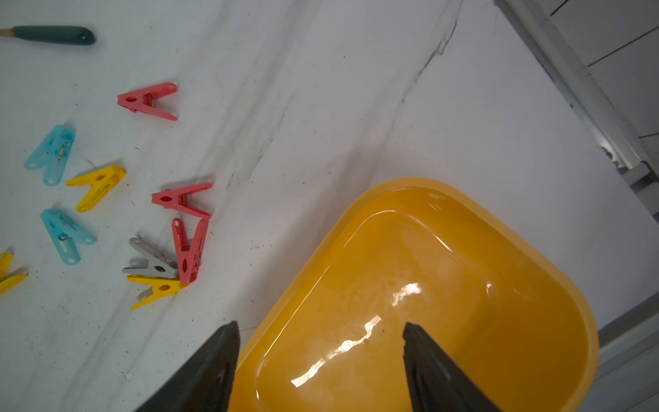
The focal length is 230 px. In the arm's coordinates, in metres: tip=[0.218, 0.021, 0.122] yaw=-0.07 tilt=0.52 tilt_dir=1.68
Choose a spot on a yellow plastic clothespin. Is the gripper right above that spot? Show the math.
Yellow plastic clothespin: pixel (104, 179)
Spot straight below the gripper: (336, 273)
Error right in the image ≈ -0.219 m
Error up in the image ≈ 0.078 m
Image right, in the arm's axes = (cos(yaw), sin(yaw)) = (cos(-0.07), sin(-0.07)) = (0.998, -0.070)
Image up, in the arm's axes = (-sin(yaw), cos(yaw)) = (0.070, 0.998)
Move = error right × image right + error up × image up = -0.219 × (0.998, -0.070) + 0.078 × (0.070, 0.998) = (-0.213, 0.093) m
New position = tip + move = (0.218, 0.021) + (-0.213, 0.093) = (0.005, 0.114) m
Distance to move = √((-0.213)² + 0.093²) = 0.232 m
Lined up (within 0.02 m)? 0.232 ≥ 0.02, so no
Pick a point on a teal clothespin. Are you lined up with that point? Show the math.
Teal clothespin: pixel (49, 156)
Spot straight below the gripper: (336, 273)
Error right in the image ≈ -0.280 m
Error up in the image ≈ 0.100 m
Image right, in the arm's axes = (cos(yaw), sin(yaw)) = (cos(-0.07), sin(-0.07)) = (0.998, -0.070)
Image up, in the arm's axes = (-sin(yaw), cos(yaw)) = (0.070, 0.998)
Move = error right × image right + error up × image up = -0.280 × (0.998, -0.070) + 0.100 × (0.070, 0.998) = (-0.272, 0.119) m
New position = tip + move = (0.218, 0.021) + (-0.272, 0.119) = (-0.054, 0.140) m
Distance to move = √((-0.272)² + 0.119²) = 0.297 m
Lined up (within 0.02 m)? 0.297 ≥ 0.02, so no
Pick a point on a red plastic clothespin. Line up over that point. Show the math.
Red plastic clothespin: pixel (188, 252)
Spot straight below the gripper: (336, 273)
Error right in the image ≈ -0.133 m
Error up in the image ≈ 0.016 m
Image right, in the arm's axes = (cos(yaw), sin(yaw)) = (cos(-0.07), sin(-0.07)) = (0.998, -0.070)
Image up, in the arm's axes = (-sin(yaw), cos(yaw)) = (0.070, 0.998)
Move = error right × image right + error up × image up = -0.133 × (0.998, -0.070) + 0.016 × (0.070, 0.998) = (-0.132, 0.025) m
New position = tip + move = (0.218, 0.021) + (-0.132, 0.025) = (0.086, 0.046) m
Distance to move = √((-0.132)² + 0.025²) = 0.134 m
Already lined up (within 0.02 m)? 0.134 ≥ 0.02, so no
